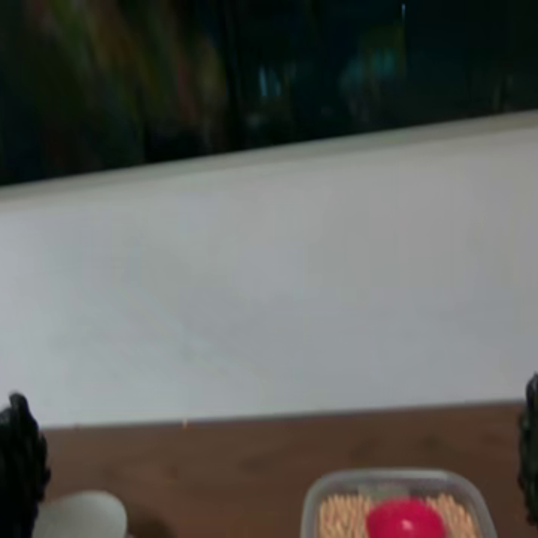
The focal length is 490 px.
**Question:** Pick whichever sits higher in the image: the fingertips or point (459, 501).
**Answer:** the fingertips

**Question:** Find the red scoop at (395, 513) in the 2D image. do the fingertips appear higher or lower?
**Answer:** higher

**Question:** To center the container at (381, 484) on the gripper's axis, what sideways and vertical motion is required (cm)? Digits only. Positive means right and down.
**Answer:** (+10.8, +31.7)

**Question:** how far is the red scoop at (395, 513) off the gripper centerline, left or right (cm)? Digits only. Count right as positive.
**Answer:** +11.1

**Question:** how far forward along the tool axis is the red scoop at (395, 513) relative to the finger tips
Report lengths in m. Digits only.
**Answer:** 0.229

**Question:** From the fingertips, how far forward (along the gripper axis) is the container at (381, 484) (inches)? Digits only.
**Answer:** 10.5

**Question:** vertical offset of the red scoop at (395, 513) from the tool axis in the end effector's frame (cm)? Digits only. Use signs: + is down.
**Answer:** +30.8

